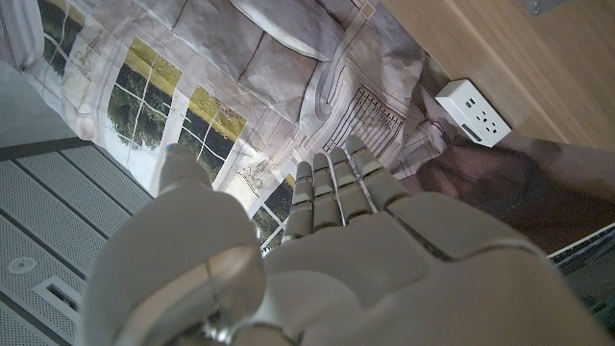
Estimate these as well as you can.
Of pixel x=409, y=17 and pixel x=70, y=221, which one is farther from the camera?
A. pixel x=409, y=17
B. pixel x=70, y=221
B
Depth to pixel x=114, y=218, please.
A. 33.5cm
B. 129.8cm
C. 66.0cm
B
How far does the camera sit from pixel x=257, y=184?
A. 38.5cm
B. 114.7cm
C. 66.5cm
D. 197.9cm
C
